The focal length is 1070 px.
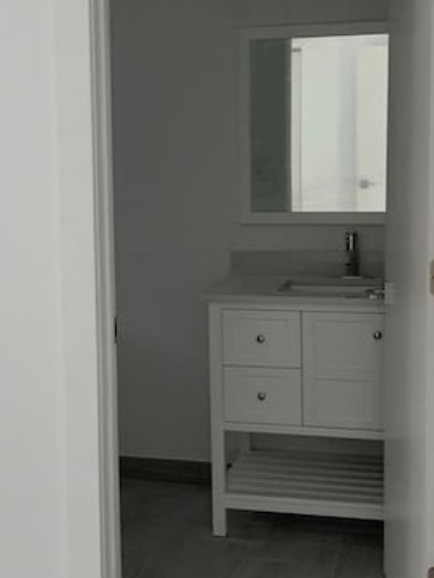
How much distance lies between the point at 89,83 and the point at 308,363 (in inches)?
61.2

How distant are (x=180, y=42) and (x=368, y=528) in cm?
196

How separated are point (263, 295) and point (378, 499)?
30.7 inches

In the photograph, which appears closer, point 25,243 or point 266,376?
point 25,243

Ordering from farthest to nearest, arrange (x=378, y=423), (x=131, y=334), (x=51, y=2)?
(x=131, y=334), (x=378, y=423), (x=51, y=2)

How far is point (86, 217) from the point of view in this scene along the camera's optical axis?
248cm

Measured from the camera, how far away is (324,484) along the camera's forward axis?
3.77 metres

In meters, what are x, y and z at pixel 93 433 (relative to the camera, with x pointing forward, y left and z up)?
(2.56, 0.30, -0.34)

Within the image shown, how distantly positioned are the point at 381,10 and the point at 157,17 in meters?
0.87

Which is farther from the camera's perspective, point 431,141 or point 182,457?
point 182,457

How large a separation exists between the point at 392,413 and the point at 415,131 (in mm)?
850

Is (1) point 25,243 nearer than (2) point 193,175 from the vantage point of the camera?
Yes

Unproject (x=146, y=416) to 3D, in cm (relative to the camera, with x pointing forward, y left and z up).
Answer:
(446, 29, -53)

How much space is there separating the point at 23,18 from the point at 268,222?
1.86 metres

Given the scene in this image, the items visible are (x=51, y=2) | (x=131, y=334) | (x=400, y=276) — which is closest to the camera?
(x=51, y=2)

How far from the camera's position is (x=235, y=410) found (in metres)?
3.77

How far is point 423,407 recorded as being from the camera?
2.57 metres

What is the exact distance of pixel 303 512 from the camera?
3.70 meters

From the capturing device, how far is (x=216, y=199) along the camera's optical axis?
13.9ft

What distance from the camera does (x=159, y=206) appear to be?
14.1 feet

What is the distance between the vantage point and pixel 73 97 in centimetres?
244

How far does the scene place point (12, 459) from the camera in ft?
8.69

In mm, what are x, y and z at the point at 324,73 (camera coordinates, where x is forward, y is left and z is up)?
(4012, -401, 806)
